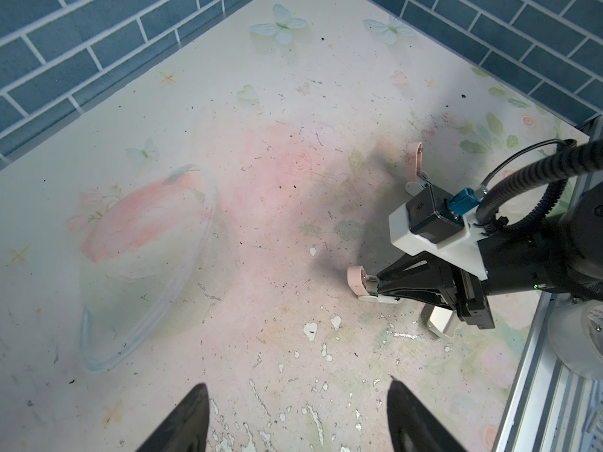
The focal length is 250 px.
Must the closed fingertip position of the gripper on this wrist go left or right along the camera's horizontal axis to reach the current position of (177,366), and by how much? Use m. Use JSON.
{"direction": "left", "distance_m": 0.139}

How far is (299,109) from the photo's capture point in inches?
17.89

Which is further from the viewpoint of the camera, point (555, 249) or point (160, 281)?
point (160, 281)

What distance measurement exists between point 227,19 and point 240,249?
0.444 m

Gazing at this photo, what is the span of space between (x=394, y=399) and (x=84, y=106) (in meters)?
0.551

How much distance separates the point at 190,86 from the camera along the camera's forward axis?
1.445 ft

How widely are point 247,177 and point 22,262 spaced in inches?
11.47

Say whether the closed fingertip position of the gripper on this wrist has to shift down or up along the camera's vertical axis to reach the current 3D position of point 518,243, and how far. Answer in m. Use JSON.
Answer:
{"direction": "up", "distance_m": 0.043}

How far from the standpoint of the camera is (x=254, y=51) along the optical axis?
1.626ft

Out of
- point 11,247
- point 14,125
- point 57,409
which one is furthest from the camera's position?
point 14,125

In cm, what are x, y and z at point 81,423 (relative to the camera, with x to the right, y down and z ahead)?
(-22.8, 19.1, 24.4)

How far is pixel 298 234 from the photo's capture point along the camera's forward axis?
36.2 centimetres

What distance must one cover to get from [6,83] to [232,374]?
0.450 meters

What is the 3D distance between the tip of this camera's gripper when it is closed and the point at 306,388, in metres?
0.233

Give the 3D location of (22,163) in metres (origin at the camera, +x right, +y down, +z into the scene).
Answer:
(-0.382, -0.080, 0.346)

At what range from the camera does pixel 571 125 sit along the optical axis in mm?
551

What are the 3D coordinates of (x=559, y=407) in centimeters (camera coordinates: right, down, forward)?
(34.0, 22.3, 32.4)

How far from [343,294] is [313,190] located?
0.153 m

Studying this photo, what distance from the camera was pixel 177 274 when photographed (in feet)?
1.040

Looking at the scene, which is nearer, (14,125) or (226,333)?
(226,333)

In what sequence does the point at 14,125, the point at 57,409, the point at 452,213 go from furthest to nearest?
the point at 14,125
the point at 57,409
the point at 452,213

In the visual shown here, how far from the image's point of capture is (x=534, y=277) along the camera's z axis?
0.209 m

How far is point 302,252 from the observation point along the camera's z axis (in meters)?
0.353

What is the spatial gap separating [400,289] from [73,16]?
0.537 m

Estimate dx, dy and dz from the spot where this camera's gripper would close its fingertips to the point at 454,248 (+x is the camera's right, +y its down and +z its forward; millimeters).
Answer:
(126, -40, 116)

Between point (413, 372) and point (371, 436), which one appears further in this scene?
point (413, 372)

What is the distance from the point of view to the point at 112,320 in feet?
0.938
